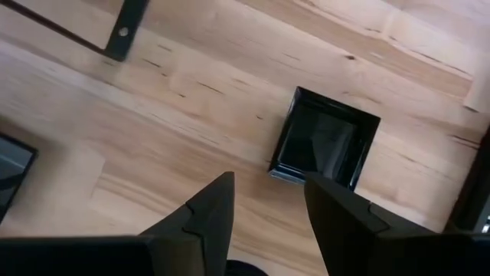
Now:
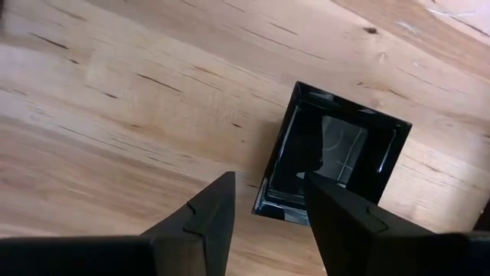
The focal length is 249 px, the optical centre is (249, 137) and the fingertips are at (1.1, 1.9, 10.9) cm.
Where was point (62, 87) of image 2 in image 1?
[154, 89]
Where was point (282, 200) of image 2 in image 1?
[289, 170]
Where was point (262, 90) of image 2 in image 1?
[277, 95]
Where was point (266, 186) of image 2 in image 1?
[276, 161]
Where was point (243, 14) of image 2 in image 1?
[265, 48]
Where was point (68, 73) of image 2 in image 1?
[159, 82]
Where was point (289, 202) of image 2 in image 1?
[294, 173]
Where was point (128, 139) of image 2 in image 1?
[189, 124]
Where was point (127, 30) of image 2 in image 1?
[195, 57]
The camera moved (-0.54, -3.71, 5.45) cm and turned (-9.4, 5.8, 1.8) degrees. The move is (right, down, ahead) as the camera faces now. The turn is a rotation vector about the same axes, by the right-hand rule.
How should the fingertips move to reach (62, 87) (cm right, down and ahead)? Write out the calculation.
Match in image 1: (154, 89)
Lens distortion: small
Corrected for the turn = (154, 89) rotated by (9.4, -5.8, -1.8) degrees = (116, 45)
Disparity in x = 116 - 62 = 54 px
Pixels from centre = 116 - 249 = -133 px
Depth = (focal length * move right - pixels from centre * move ahead) / disparity = (249 * (-0.54) - (-133) * 5.45) / 54 = (-134.46 - (-724.85)) / 54 = 590.39 / 54 = 10.9 cm
Right of the camera = (x - centre x) * depth / focal length = (62 - 249) * 10.9 / 249 = -8.2 cm
Down from the camera = (y - centre y) * depth / focal length = (87 - 137) * 10.9 / 249 = -2.2 cm
From the fingertips = (right, down, depth) - fingertips = (-8.2, -2.2, 10.9) - (1.1, 1.9, 10.9) = (-9.3, -4.1, 0.0) cm
If I closed now, would that point be between the fingertips? no
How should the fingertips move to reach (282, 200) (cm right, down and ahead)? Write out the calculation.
Match in image 1: (289, 170)
Lens distortion: small
Corrected for the turn = (289, 170) rotated by (9.4, -5.8, -1.8) degrees = (264, 128)
Disparity in y = 128 - 200 = -72 px
Pixels from centre = 128 - 137 = -9 px
Depth = (focal length * move down - pixels from centre * move ahead) / disparity = (249 * (-3.71) - (-9) * 5.45) / (-72) = (-923.79 - (-49.05)) / (-72) = -874.74 / (-72) = 12.1 cm
Right of the camera = (x - centre x) * depth / focal length = (282 - 249) * 12.1 / 249 = 1.6 cm
Down from the camera = (y - centre y) * depth / focal length = (200 - 137) * 12.1 / 249 = 3.1 cm
From the fingertips = (right, down, depth) - fingertips = (1.6, 3.1, 12.1) - (1.1, 1.9, 10.9) = (0.5, 1.2, 1.2) cm
If I closed now, would that point be between the fingertips? maybe
